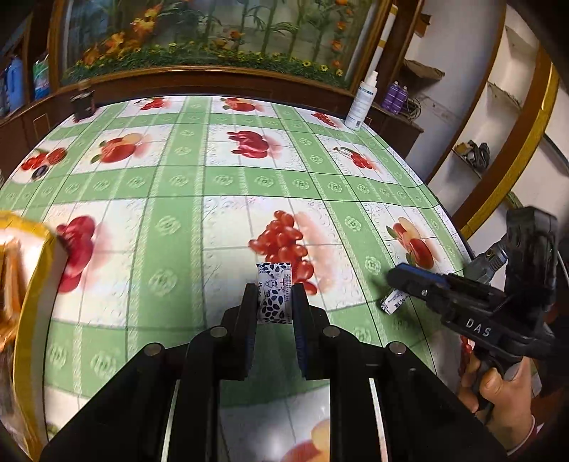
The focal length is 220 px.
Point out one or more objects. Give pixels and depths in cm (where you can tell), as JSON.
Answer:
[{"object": "yellow bag", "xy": [32, 277]}, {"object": "green fruit-print counter", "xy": [221, 178], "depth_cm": 24.6}, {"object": "blue-and-white candy", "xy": [274, 302], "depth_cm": 12.0}]

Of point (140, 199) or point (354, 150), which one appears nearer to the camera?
point (140, 199)

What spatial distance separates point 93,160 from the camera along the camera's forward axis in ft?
0.721

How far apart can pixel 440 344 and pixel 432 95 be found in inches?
67.31

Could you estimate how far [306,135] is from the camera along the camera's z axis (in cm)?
38.6

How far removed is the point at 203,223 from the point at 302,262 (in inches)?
3.87

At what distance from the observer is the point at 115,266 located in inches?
5.81

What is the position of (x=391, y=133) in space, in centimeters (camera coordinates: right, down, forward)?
(77.7, -65.8, 118.6)

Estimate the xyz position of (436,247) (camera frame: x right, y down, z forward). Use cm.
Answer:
(24.9, 2.2, 26.8)

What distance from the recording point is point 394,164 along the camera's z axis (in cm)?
42.0

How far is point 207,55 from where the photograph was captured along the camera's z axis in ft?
2.664

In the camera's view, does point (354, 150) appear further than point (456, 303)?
Yes

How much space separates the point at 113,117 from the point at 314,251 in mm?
456

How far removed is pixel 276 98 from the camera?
1.050 metres

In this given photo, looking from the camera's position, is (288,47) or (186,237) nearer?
(186,237)

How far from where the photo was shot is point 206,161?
0.863 feet

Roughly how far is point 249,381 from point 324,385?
0.055 metres

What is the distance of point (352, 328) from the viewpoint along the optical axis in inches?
6.44
